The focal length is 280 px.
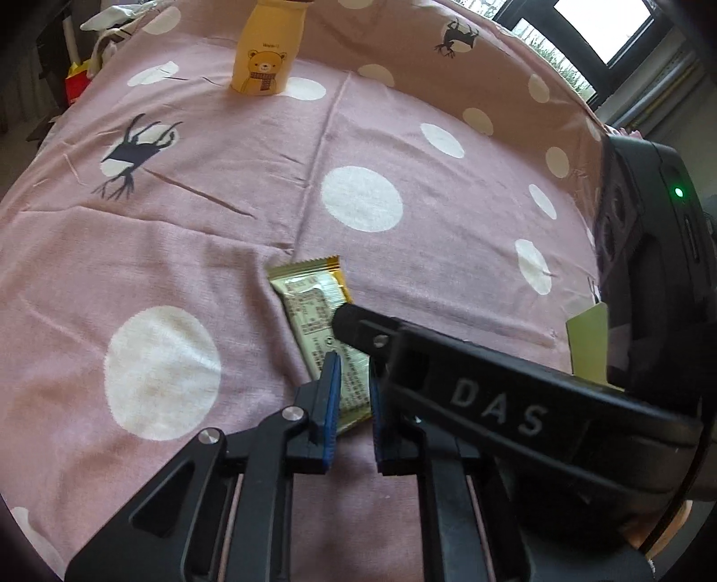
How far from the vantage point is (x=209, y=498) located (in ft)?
0.153

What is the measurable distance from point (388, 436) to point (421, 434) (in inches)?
0.40

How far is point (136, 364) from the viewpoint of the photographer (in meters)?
0.102

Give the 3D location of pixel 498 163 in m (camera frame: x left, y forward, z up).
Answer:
(-0.215, 0.353, 0.201)

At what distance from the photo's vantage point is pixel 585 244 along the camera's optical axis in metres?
0.378

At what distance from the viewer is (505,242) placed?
25.7cm

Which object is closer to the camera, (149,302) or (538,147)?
(149,302)

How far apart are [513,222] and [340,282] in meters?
0.244

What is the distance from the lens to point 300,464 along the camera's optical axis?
67 mm

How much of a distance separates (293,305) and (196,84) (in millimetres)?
286

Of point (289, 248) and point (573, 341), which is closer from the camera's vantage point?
point (289, 248)

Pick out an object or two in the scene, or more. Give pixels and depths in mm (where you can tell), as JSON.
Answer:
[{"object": "pink cloth", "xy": [448, 269], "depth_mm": 209}, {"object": "pale green card", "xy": [587, 340], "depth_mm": 212}, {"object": "black box", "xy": [650, 269]}, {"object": "yellow bottle", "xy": [262, 58]}]

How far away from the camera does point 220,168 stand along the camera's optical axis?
17.0 cm

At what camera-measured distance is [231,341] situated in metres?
0.130

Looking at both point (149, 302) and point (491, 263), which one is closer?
point (149, 302)

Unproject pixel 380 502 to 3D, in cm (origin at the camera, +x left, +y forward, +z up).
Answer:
(-1.1, 11.5, -11.2)

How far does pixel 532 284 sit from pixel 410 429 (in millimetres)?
243

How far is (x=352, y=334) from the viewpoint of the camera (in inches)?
4.52
